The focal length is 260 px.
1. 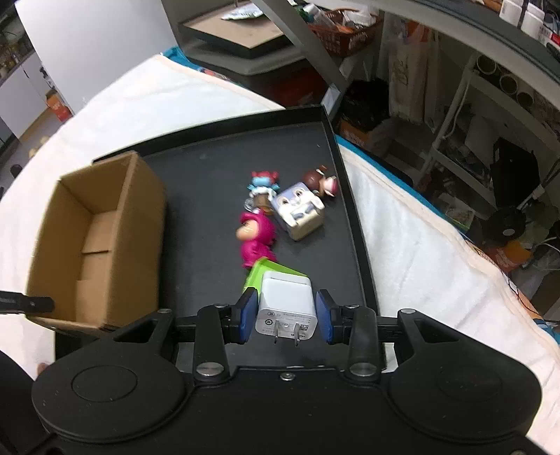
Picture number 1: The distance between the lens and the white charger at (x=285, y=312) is 12.4 centimetres.
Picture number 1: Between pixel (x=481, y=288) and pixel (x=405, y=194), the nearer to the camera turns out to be pixel (x=481, y=288).
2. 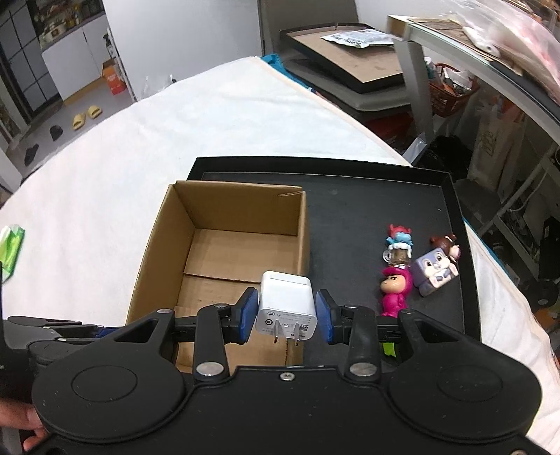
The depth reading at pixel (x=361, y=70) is 60.5 centimetres.
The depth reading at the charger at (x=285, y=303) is 12.9 centimetres.
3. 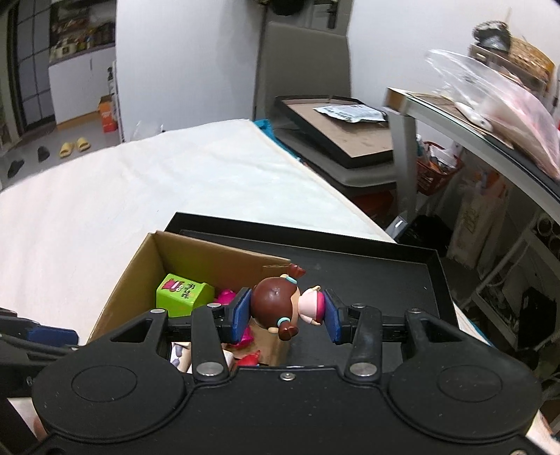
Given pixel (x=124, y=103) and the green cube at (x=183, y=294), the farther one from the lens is pixel (x=124, y=103).
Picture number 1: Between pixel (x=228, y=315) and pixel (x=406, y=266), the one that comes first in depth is pixel (x=228, y=315).
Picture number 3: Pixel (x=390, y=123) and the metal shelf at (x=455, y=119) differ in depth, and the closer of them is the metal shelf at (x=455, y=119).
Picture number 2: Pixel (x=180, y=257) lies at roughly 30.1 centimetres from the camera.
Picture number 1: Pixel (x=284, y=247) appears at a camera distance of 29.4 centimetres.
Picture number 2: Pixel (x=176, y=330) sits 8.6 centimetres from the camera.
